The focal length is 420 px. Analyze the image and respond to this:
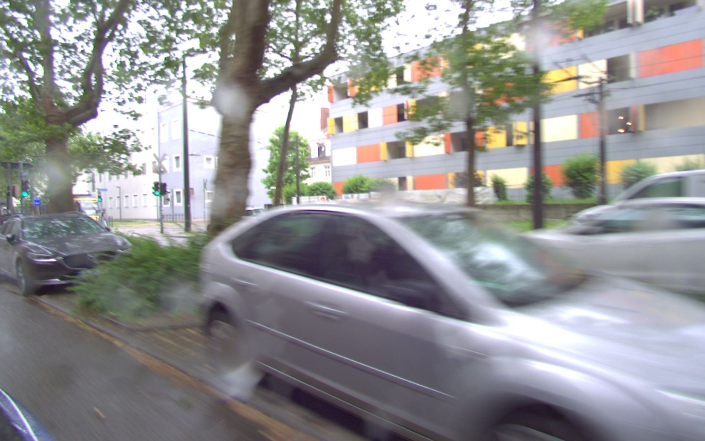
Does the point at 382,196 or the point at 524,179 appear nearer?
the point at 524,179

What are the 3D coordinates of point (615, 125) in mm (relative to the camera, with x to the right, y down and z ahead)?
(15210, -5353, 24158)

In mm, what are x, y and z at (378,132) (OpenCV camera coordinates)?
(2101, -6932, 34026)

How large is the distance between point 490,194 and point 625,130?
941cm

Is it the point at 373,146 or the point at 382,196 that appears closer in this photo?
the point at 382,196

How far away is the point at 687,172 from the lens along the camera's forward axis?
20.9m

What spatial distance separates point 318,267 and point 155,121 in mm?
55540

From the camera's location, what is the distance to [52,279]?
25.1 ft

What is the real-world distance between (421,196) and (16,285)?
26.3m

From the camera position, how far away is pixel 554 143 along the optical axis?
25018mm

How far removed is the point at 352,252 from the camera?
272cm

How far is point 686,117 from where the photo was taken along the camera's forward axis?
68.2ft

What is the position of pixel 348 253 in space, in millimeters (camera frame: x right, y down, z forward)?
(-25, 214, 2857)

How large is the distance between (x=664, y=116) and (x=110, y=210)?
6595cm

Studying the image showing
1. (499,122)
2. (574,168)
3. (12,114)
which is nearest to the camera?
(499,122)

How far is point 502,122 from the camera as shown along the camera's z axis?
1157 centimetres

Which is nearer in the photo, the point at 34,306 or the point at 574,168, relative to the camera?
the point at 34,306

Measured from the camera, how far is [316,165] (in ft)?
248

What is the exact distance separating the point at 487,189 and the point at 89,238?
23.7 metres

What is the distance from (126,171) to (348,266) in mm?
13440

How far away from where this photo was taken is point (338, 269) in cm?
288

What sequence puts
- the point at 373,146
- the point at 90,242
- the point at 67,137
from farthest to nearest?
the point at 373,146, the point at 67,137, the point at 90,242

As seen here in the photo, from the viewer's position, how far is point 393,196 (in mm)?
29093
